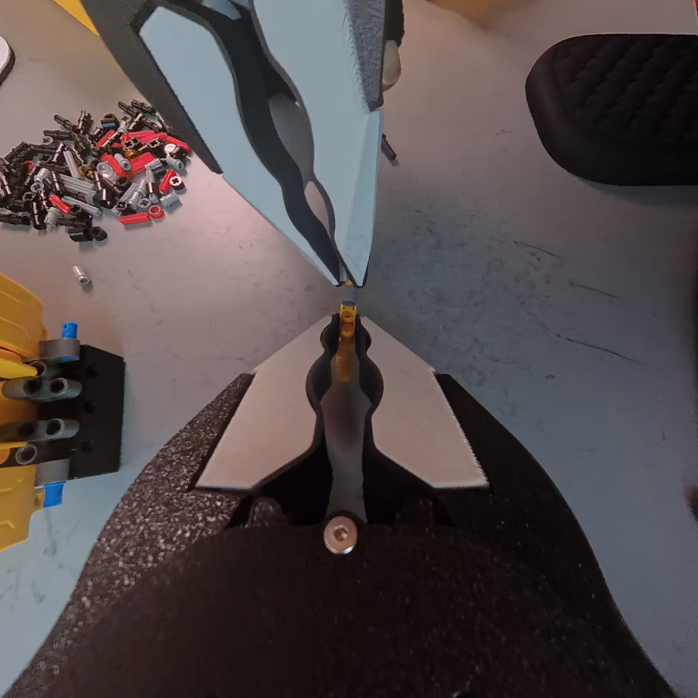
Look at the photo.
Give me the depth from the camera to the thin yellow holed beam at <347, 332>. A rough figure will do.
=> From the viewpoint of this photo, the thin yellow holed beam at <347, 332> is 14 centimeters away.
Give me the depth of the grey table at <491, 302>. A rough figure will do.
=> From the viewpoint of this photo, the grey table at <491, 302> is 17 centimeters away.
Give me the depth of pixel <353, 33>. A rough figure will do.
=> From the viewpoint of this photo, pixel <353, 33> is 8 centimeters away.
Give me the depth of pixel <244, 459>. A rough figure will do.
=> From the viewpoint of this photo, pixel <244, 459> is 7 centimeters away.
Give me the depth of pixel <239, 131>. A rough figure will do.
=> From the viewpoint of this photo, pixel <239, 131> is 10 centimeters away.
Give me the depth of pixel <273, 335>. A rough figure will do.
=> From the viewpoint of this photo, pixel <273, 335> is 16 centimeters away.
